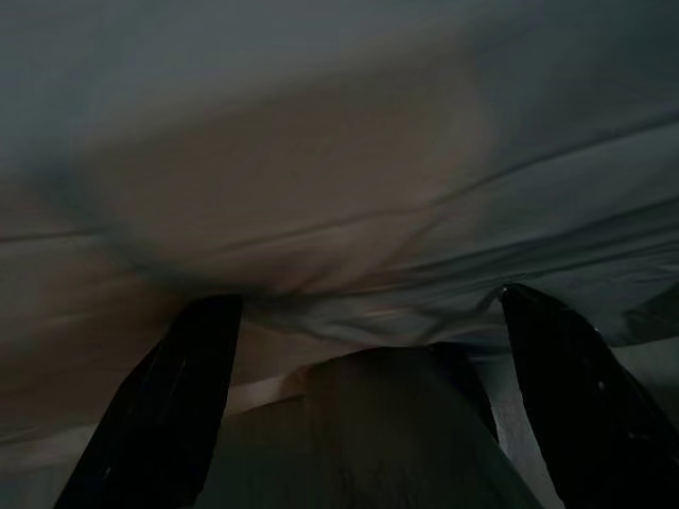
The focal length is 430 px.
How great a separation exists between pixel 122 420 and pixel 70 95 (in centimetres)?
4.9

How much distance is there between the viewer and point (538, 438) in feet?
0.30

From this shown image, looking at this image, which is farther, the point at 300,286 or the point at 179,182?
the point at 300,286

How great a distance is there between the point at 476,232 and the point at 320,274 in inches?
1.30

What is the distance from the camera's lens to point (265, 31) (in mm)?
55

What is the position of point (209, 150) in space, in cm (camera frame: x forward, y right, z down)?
(6.4, -2.0, -1.5)

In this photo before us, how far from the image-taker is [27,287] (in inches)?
3.11

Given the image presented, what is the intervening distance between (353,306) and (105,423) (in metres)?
0.06

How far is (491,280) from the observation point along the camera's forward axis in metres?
0.11

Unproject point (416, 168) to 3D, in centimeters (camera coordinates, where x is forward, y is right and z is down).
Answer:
(7.0, 1.2, -1.4)

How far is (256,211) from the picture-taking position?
7.3cm

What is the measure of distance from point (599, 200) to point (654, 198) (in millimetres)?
11

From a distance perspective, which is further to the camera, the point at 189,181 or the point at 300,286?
the point at 300,286

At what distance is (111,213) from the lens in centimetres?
6.9

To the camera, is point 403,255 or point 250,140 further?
point 403,255

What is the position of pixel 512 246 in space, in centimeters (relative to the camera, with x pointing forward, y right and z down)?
(9.4, 3.7, -0.1)

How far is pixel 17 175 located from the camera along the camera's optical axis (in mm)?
63

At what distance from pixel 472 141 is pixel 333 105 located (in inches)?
0.91

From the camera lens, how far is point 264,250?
82mm

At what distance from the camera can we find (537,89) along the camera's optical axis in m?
0.06

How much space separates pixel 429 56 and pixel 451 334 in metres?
0.10
